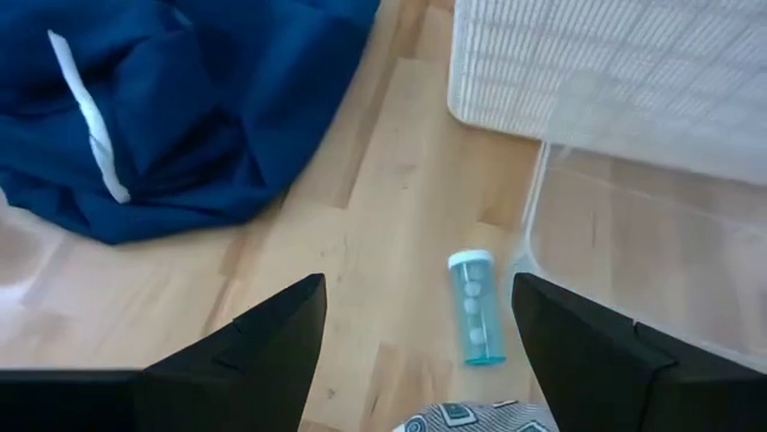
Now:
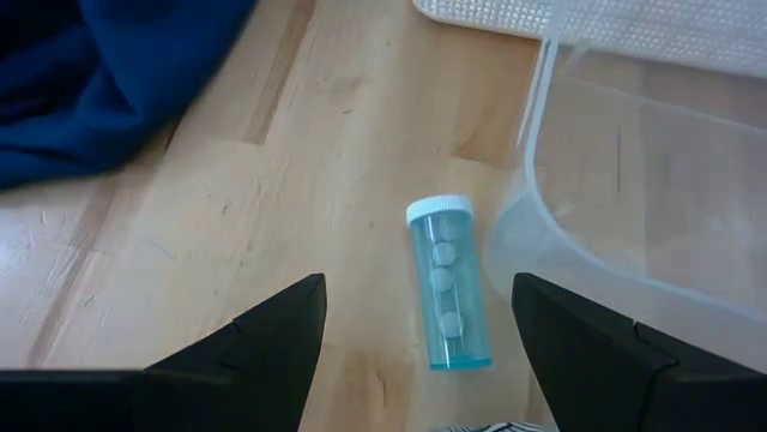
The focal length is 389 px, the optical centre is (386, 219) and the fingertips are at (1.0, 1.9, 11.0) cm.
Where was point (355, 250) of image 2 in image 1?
[412, 285]
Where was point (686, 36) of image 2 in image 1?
[640, 143]
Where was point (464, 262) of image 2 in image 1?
[487, 295]
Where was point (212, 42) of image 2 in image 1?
[313, 136]
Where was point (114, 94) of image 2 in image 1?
[254, 170]
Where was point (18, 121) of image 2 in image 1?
[192, 188]
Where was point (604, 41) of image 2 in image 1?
[585, 143]
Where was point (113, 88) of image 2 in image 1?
[254, 166]
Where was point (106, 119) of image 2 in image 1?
[247, 187]
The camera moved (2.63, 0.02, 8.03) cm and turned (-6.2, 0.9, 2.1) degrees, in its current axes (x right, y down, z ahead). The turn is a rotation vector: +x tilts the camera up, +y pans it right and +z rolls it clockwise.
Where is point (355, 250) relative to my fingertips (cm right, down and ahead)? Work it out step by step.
Match in image 1: (412, 285)
Lens distortion: small
Without the rotation = (412, 285) rotated by (6.2, -0.9, -2.1) degrees = (407, 241)
Disparity in x = 407 - 355 = 52 px
Pixels from centre = 407 - 386 = 21 px
Depth = (focal length * move right - pixels from centre * move ahead) / disparity = (389 * 2.63 - 21 * 8.03) / 52 = (1023.07 - 168.63) / 52 = 854.44 / 52 = 16.4 cm
Right of the camera = (x - centre x) * depth / focal length = (355 - 386) * 16.4 / 389 = -1.3 cm
Down from the camera = (y - centre y) * depth / focal length = (250 - 219) * 16.4 / 389 = 1.3 cm
From the fingertips = (right, down, depth) - fingertips = (-1.3, 1.3, 16.4) - (1.0, 1.9, 11.0) = (-2.3, -0.6, 5.4) cm
Between the fingers? no
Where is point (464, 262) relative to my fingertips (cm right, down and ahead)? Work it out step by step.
Match in image 1: (487, 295)
Lens distortion: small
Without the rotation = (487, 295) rotated by (6.2, -0.9, -2.1) degrees = (481, 248)
Disparity in x = 481 - 464 = 17 px
Pixels from centre = 481 - 386 = 95 px
Depth = (focal length * move right - pixels from centre * move ahead) / disparity = (389 * 2.63 - 95 * 8.03) / 17 = (1023.07 - 762.85) / 17 = 260.22 / 17 = 15.3 cm
Right of the camera = (x - centre x) * depth / focal length = (464 - 386) * 15.3 / 389 = 3.1 cm
Down from the camera = (y - centre y) * depth / focal length = (262 - 219) * 15.3 / 389 = 1.7 cm
From the fingertips = (right, down, depth) - fingertips = (3.1, 1.7, 15.3) - (1.0, 1.9, 11.0) = (2.1, -0.2, 4.3) cm
Between the fingers? no
